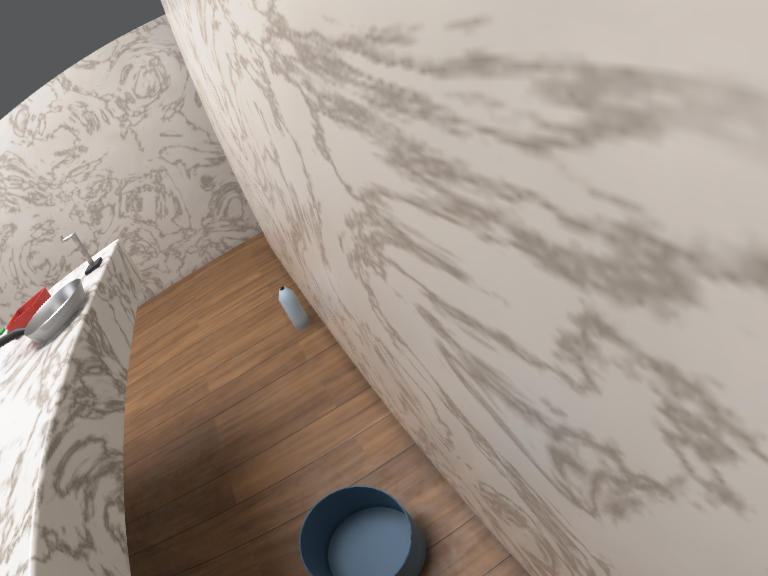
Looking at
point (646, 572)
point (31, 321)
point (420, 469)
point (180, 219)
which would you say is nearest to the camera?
point (646, 572)

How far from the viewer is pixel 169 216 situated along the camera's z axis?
2.179 metres

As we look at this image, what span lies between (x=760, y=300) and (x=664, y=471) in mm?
116

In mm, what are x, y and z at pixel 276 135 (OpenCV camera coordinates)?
(-156, -221, 491)

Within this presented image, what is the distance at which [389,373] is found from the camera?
0.713 m

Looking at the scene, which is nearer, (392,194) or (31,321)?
(392,194)

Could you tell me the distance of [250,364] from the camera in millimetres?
1464

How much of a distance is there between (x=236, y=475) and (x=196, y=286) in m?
1.521

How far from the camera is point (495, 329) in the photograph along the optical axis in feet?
0.758

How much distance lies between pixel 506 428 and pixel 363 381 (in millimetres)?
965

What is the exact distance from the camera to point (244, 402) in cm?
130.0

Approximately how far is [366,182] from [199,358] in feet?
5.323

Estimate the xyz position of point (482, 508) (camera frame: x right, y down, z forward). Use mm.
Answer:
(201, 450, 647)

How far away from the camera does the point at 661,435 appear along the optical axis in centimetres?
12.8

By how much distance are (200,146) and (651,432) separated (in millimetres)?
2566

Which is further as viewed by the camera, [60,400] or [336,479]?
[336,479]

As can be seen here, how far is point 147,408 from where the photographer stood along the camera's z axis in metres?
1.413

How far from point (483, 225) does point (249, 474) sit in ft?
3.835

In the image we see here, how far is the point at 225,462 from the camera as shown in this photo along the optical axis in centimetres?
109.5

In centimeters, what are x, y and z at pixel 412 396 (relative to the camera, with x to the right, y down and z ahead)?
(5.0, 19.0, 62.8)

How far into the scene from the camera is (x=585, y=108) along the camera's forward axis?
95 millimetres

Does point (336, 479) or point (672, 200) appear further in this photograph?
point (336, 479)

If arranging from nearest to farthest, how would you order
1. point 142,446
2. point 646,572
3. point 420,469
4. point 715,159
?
point 715,159, point 646,572, point 420,469, point 142,446
